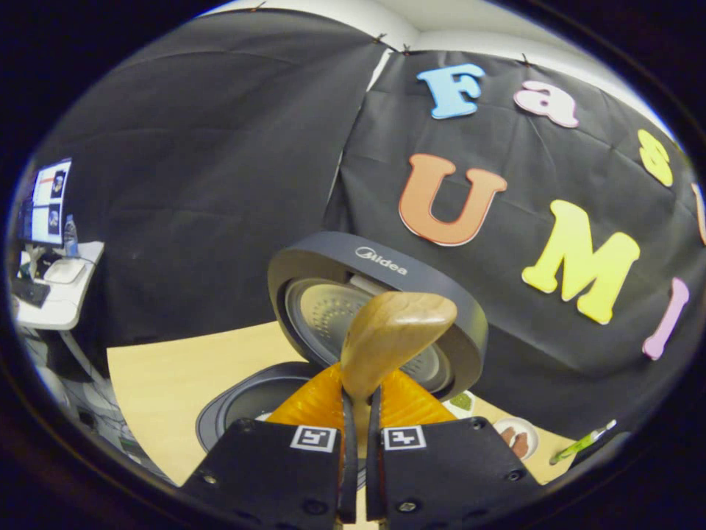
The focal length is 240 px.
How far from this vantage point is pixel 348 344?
9.2cm

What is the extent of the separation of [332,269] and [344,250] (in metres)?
0.015

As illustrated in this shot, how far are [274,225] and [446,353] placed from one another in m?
0.894

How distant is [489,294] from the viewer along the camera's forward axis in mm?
598

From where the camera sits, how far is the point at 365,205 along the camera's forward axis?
756 mm

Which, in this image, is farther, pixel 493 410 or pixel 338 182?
pixel 338 182

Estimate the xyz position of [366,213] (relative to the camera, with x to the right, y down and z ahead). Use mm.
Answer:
(44, -193, 758)

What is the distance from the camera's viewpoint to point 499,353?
0.575 meters

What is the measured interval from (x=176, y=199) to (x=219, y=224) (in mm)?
242

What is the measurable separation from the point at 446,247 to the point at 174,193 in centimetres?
100.8

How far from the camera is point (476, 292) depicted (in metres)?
0.618

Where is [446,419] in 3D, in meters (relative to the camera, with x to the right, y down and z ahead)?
(0.038, 0.072, 0.072)

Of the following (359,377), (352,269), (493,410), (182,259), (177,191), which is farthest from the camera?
(182,259)

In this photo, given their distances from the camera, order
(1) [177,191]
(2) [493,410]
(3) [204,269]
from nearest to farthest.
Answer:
(2) [493,410] → (1) [177,191] → (3) [204,269]

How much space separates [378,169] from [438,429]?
30.98 inches

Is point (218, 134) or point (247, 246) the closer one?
point (218, 134)

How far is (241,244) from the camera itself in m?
0.986

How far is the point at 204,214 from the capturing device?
0.827 metres

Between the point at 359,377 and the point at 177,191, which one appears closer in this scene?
the point at 359,377

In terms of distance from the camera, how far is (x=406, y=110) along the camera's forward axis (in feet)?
2.085

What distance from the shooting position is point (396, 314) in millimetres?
79

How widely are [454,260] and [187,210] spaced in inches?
39.44

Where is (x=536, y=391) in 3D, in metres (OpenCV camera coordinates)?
(0.591, 0.455, 0.476)
